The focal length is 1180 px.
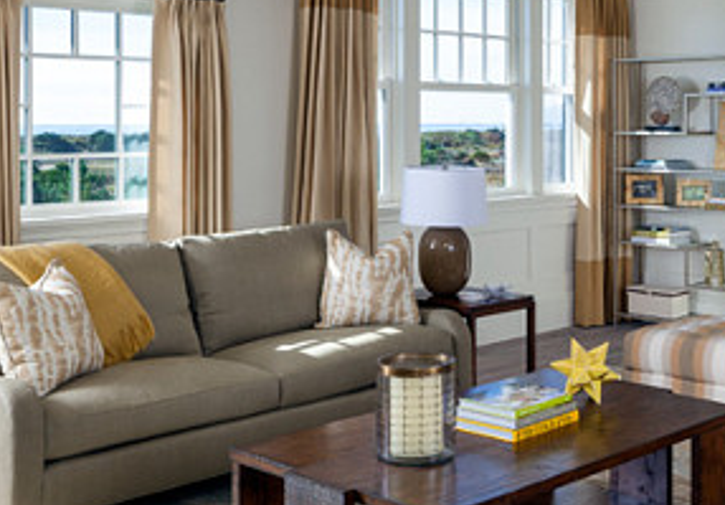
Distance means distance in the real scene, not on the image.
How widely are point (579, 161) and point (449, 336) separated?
289cm

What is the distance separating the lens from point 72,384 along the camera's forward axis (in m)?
3.99

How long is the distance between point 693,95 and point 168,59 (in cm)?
346

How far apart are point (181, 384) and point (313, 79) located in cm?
225

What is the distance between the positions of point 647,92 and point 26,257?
180 inches

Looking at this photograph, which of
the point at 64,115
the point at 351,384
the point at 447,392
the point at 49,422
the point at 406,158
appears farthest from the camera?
the point at 406,158

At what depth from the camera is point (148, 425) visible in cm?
393

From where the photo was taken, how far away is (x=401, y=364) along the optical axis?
3.06 m

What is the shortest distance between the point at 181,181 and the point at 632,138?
3.44 meters

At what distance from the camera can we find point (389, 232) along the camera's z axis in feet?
21.4

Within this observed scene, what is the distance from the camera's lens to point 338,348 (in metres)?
4.57

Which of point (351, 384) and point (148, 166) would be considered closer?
point (351, 384)

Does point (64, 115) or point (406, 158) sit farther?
point (406, 158)

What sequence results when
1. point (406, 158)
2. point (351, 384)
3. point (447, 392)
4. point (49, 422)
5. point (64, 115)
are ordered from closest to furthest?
1. point (447, 392)
2. point (49, 422)
3. point (351, 384)
4. point (64, 115)
5. point (406, 158)

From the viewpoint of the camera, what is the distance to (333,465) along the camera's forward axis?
3.05 metres

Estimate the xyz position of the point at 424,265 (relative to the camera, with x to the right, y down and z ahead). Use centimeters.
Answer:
(29, 6, 548)

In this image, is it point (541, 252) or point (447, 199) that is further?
point (541, 252)

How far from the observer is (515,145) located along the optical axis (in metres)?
7.33

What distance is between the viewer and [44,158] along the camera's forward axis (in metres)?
5.33

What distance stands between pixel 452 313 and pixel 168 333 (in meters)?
1.24

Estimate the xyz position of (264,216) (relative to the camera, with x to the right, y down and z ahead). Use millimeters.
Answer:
(-472, -176, 5962)

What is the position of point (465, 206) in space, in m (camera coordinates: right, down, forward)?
(0.47, -0.21, 5.34)

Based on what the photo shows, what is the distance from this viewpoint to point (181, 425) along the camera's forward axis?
402 centimetres
